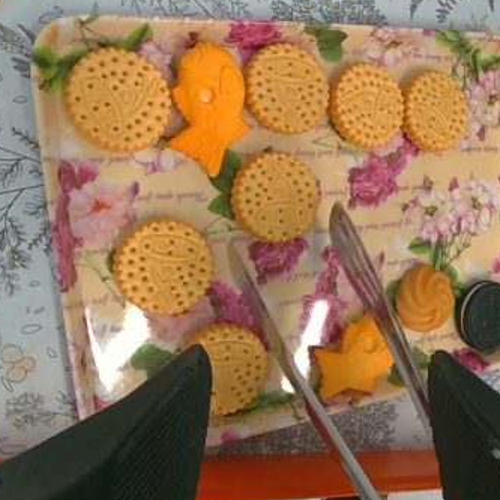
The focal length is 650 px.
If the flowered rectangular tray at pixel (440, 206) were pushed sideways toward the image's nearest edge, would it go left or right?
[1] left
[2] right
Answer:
[2] right
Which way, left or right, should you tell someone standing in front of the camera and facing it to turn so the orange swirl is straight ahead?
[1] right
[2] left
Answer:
[2] left
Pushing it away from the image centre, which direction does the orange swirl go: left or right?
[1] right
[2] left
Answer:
[1] right
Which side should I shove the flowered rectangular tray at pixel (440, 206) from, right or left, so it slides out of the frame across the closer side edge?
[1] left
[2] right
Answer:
[1] left
